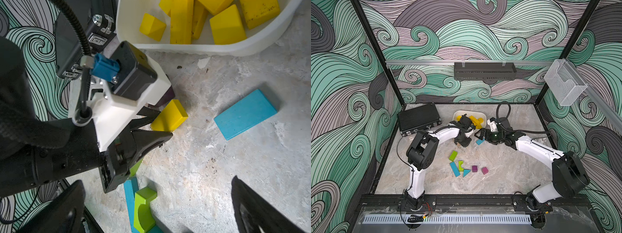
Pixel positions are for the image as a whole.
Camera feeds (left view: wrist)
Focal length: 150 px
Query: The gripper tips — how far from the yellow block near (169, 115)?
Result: 12.3 cm
